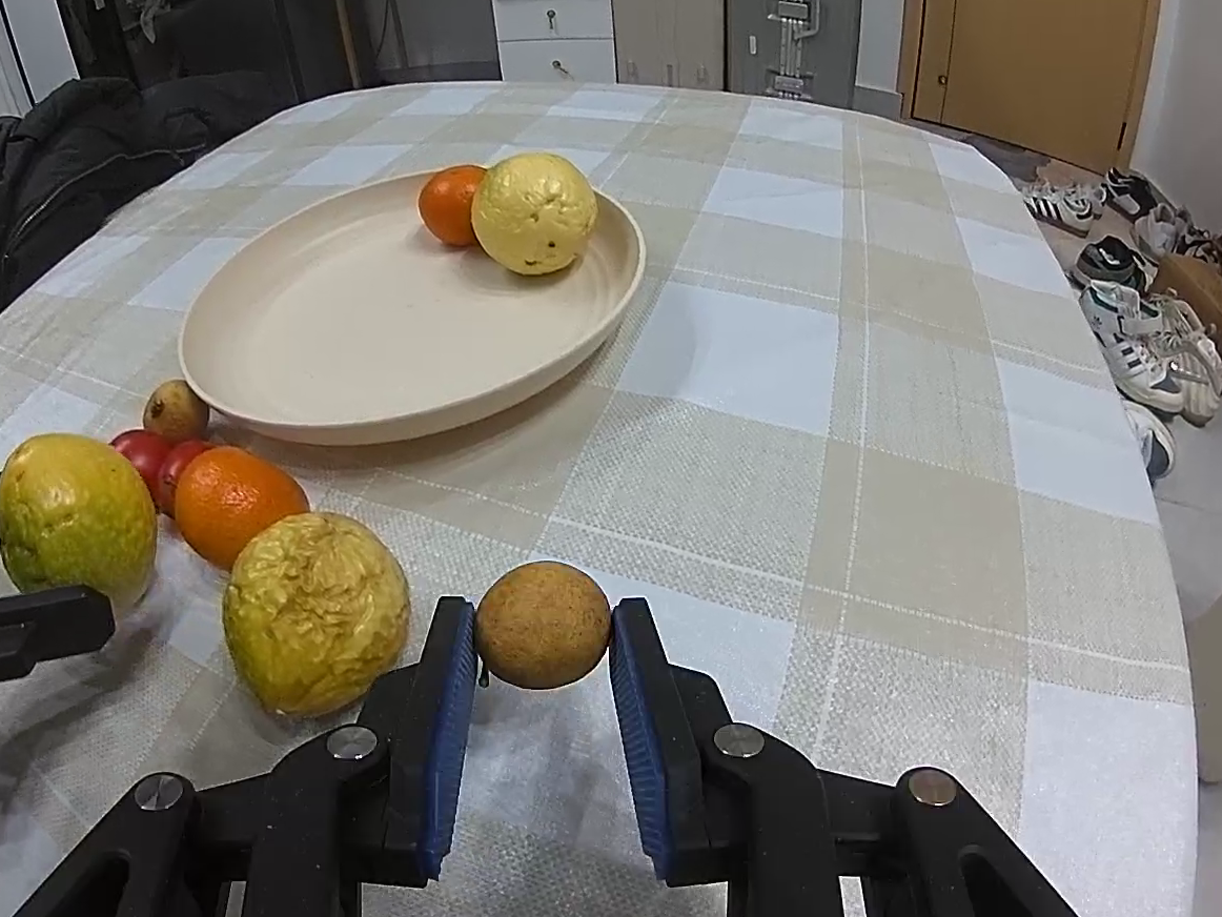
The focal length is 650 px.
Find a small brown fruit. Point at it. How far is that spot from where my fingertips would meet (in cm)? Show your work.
Where the fingertips would meet: pixel (542, 640), depth ~ 12.9 cm
Small brown fruit: pixel (544, 625), depth ~ 11.7 cm
Ahead = object depth - fingertip depth = 11.7 - 12.9 = -1.2 cm
Right of the fingertips ~ 0.0 cm
Down from the fingertips ~ -0.6 cm
Distance = sqrt(ahead**2 + right**2 + down**2) = sqrt((-1.2)**2 + 0.0**2 + (-0.6)**2) = 1.3 cm
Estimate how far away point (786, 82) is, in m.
1.742
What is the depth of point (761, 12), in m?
1.593
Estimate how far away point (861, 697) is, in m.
0.147
